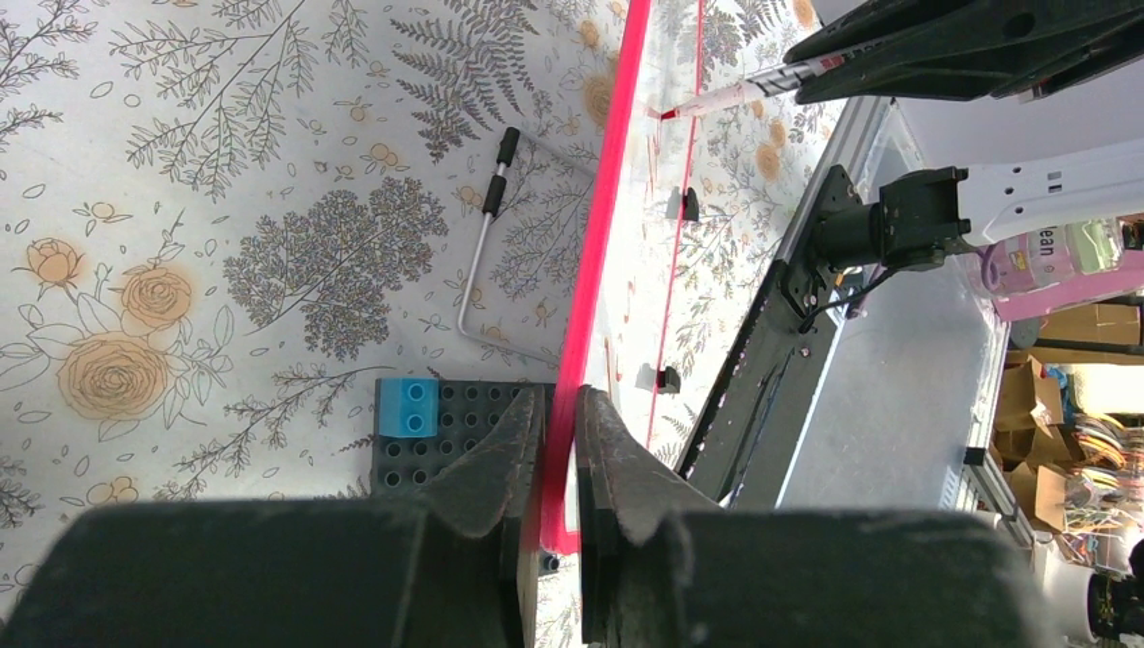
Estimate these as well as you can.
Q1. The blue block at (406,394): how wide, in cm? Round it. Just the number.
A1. 3

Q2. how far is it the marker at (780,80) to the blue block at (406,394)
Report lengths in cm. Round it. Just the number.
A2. 24

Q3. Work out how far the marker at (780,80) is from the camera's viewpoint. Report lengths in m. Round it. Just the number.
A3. 0.25

